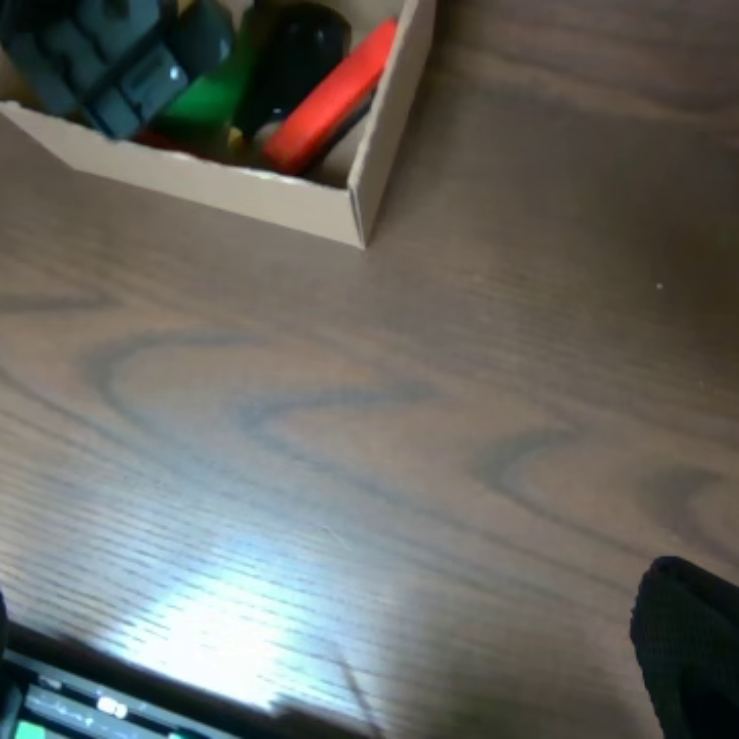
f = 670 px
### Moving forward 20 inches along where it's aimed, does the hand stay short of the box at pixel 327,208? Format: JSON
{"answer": false}

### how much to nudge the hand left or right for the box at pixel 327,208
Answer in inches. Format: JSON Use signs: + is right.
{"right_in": 0.2}

